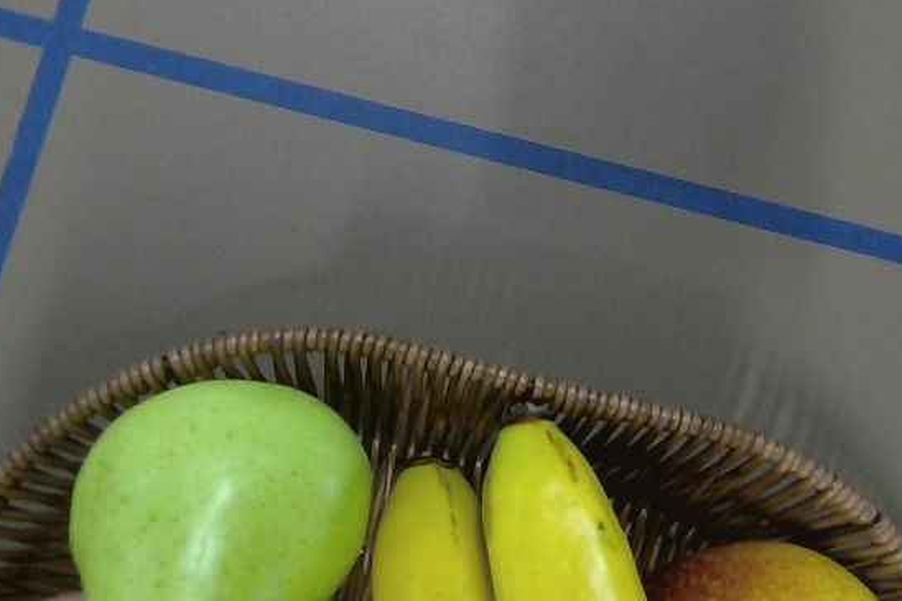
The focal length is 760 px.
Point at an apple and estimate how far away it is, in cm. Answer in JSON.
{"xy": [224, 489], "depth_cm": 18.6}
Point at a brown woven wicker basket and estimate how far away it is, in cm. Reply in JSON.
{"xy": [692, 481], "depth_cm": 24.0}
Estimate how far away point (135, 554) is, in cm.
18.0
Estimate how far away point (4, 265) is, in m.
0.259
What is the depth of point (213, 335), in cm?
26.0
